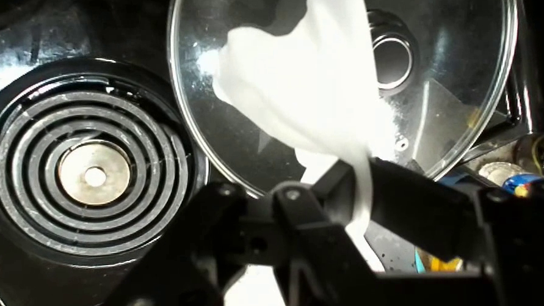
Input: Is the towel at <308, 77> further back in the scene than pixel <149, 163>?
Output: no
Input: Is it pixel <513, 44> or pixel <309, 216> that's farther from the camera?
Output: pixel <513, 44>
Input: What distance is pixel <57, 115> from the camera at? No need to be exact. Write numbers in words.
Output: three hundred fifty-five millimetres
